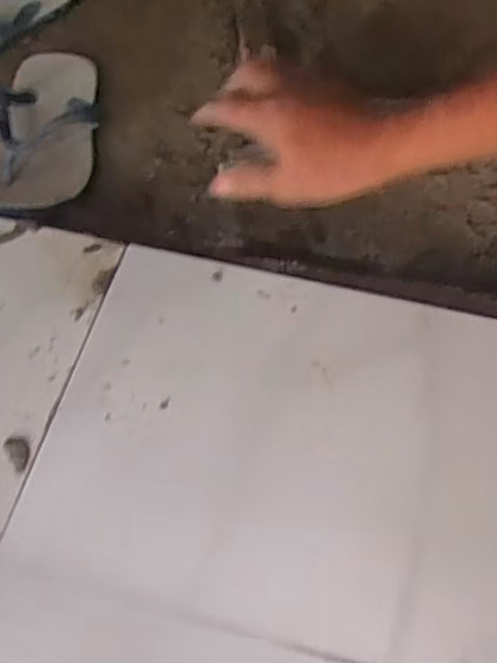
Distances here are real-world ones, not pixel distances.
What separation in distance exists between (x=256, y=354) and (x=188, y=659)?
0.188 m

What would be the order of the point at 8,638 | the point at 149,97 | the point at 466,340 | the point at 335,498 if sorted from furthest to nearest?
the point at 149,97
the point at 466,340
the point at 335,498
the point at 8,638

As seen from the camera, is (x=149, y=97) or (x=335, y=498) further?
(x=149, y=97)

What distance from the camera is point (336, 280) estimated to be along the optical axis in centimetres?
47.0

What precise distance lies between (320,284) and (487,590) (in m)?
0.218

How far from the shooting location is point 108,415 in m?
0.399

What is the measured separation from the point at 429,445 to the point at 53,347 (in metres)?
0.255

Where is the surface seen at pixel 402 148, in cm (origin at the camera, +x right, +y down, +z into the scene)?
(9.6, -11.5, 40.9)

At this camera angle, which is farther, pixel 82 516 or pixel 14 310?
pixel 14 310

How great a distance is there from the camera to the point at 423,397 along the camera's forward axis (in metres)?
0.423

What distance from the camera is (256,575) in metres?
0.353

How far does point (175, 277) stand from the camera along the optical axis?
0.455m

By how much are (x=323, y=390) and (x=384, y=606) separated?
13.4cm

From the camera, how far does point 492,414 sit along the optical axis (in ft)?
1.370

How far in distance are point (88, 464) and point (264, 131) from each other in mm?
259

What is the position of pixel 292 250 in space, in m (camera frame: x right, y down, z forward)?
(0.037, -0.069, 0.545)

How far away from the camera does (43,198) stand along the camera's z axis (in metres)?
0.537

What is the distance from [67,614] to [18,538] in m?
0.054

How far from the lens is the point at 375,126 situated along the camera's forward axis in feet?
1.358

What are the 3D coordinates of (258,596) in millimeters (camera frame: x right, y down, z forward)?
(5, 146, 347)

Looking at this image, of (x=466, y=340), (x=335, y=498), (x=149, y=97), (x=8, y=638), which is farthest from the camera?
(x=149, y=97)

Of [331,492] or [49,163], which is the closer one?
[331,492]

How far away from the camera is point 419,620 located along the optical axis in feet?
1.132
